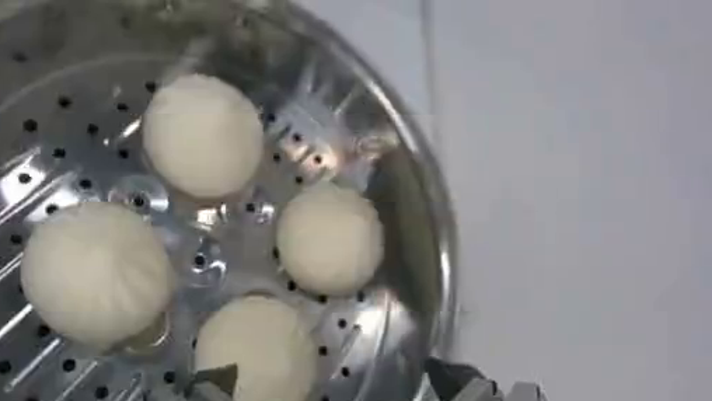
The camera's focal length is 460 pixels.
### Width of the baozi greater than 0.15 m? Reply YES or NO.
NO

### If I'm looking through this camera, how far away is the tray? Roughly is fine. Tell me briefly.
It's about 0.25 m away.

